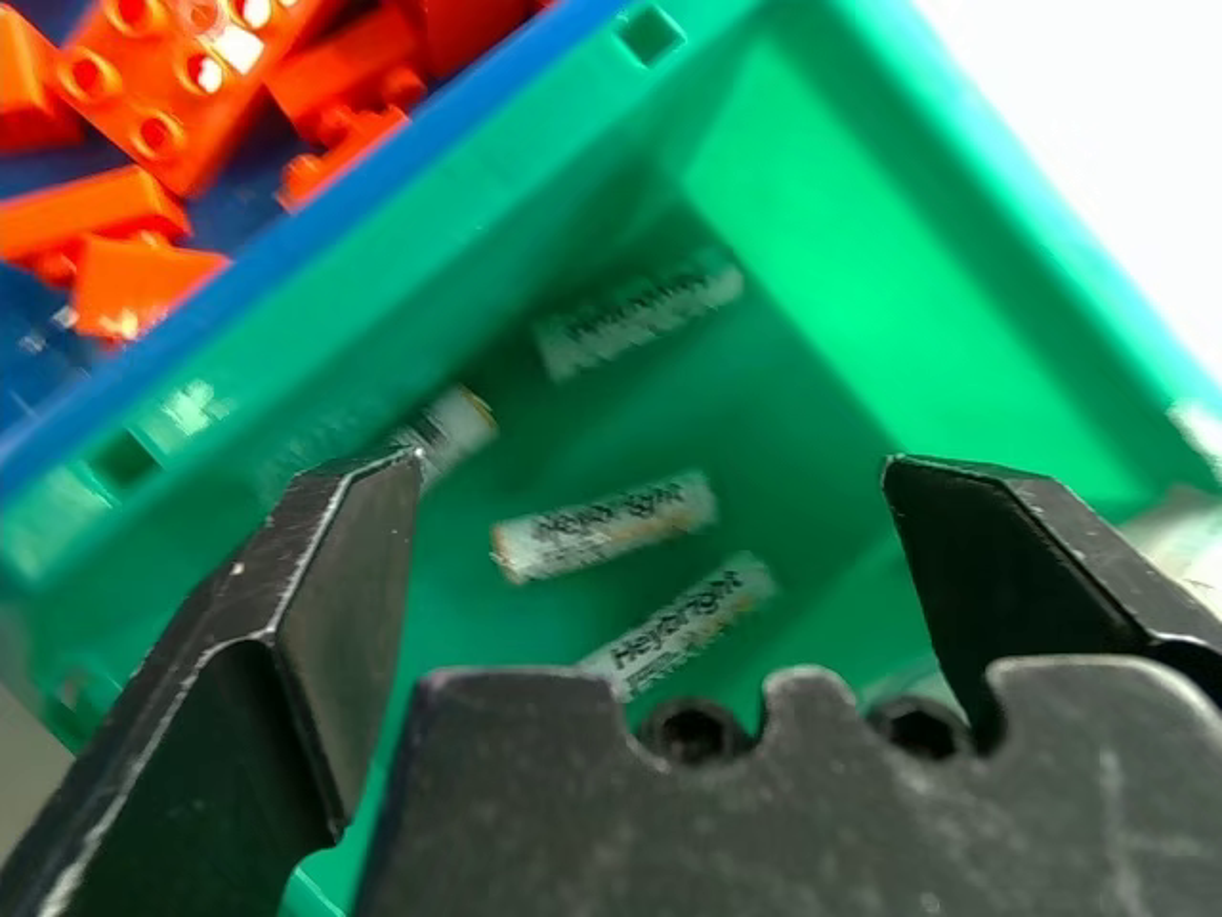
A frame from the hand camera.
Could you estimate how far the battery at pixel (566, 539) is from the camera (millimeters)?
165 mm
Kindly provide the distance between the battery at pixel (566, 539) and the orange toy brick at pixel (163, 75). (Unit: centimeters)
12 cm
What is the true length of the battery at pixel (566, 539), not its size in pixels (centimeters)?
5 cm
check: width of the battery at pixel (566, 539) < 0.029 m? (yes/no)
yes
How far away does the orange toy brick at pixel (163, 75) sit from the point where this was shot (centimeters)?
14 cm
